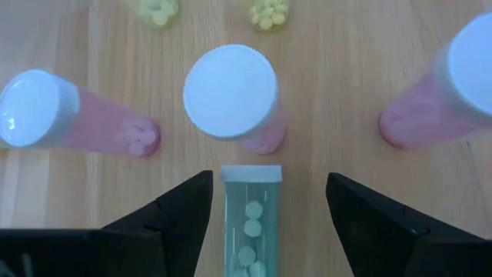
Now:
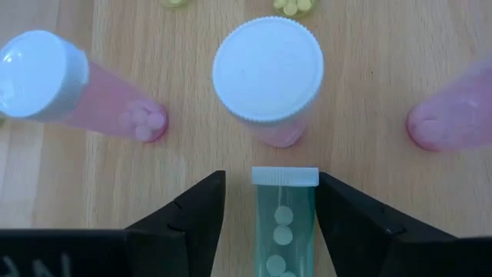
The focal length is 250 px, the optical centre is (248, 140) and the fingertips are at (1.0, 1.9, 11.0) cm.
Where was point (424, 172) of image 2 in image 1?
[398, 169]
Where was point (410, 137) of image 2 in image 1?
[382, 137]
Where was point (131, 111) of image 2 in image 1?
[125, 131]
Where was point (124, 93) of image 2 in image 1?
[117, 115]
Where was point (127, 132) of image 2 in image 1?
[122, 150]
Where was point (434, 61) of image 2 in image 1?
[402, 65]
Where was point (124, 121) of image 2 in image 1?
[119, 140]
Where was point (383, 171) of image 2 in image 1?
[360, 170]
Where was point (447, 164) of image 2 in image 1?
[416, 160]
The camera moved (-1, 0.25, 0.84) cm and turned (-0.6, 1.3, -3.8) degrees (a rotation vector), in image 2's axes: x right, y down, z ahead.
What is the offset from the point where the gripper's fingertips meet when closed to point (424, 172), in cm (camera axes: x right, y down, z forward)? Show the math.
Match in image 1: (398, 169)
Lens distortion: small
Without the rotation = (398, 169) rotated by (0.6, -1.3, 3.8) degrees = (388, 176)
Parallax in x = 388 - 424 = -36 px
Pixels from centre = 388 - 248 = 140 px
Depth = (focal length × move right - pixels from centre × move ahead) / parallax = (250 × (-1) - 140 × 0.84) / (-36) = (-250 - 117.6) / (-36) = -367.6 / (-36) = 10.2 cm
Right of the camera = (x - centre x) × depth / focal length = (424 - 248) × 10.2 / 250 = 7.2 cm
Down from the camera = (y - centre y) × depth / focal length = (172 - 140) × 10.2 / 250 = 1.3 cm
Offset = (right, down, depth) - fingertips = (7.2, 1.3, 10.2) - (1.0, 1.9, 11.0) = (6.2, -0.6, -0.8) cm
Would the fingertips close on that exact spot? no
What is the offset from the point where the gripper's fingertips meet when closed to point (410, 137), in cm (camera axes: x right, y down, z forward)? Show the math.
Match in image 1: (382, 137)
Lens distortion: small
Without the rotation = (382, 137) rotated by (0.6, -1.3, 3.8) degrees = (375, 143)
Parallax in x = 375 - 410 = -35 px
Pixels from centre = 375 - 248 = 127 px
Depth = (focal length × move right - pixels from centre × move ahead) / parallax = (250 × (-1) - 127 × 0.84) / (-35) = (-250 - 106.68) / (-35) = -356.68 / (-35) = 10.2 cm
Right of the camera = (x - centre x) × depth / focal length = (410 - 248) × 10.2 / 250 = 6.6 cm
Down from the camera = (y - centre y) × depth / focal length = (137 - 140) × 10.2 / 250 = -0.1 cm
Offset = (right, down, depth) - fingertips = (6.6, -0.1, 10.2) - (1.0, 1.9, 11.0) = (5.6, -2.0, -0.8) cm
Would the fingertips close on that exact spot? no
